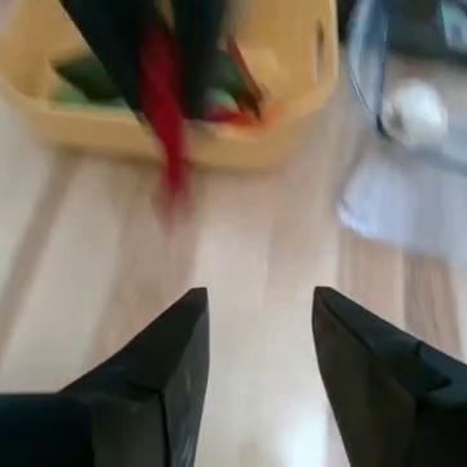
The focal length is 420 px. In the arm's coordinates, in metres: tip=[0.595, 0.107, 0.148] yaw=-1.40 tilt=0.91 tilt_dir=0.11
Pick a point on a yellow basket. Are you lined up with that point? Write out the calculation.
Yellow basket: at (18, 33)
Going straight down, the gripper lands at: (219, 403)
Error right in the image: about -0.140 m
Error up in the image: about 0.215 m
Image right, in the arm's axes = (cos(yaw), sin(yaw)) = (cos(-1.40), sin(-1.40)) = (0.170, -0.985)
Image up, in the arm's axes = (-sin(yaw), cos(yaw)) = (0.985, 0.170)
Move = error right * image right + error up * image up = -0.140 * (0.170, -0.985) + 0.215 * (0.985, 0.170) = (0.188, 0.174) m
New position = tip + move = (0.595, 0.107) + (0.188, 0.174) = (0.783, 0.281) m
Length of the move = sqrt(0.188^2 + 0.174^2) = 0.256 m
Lined up (within 0.02 m)? 0.256 >= 0.02, so no
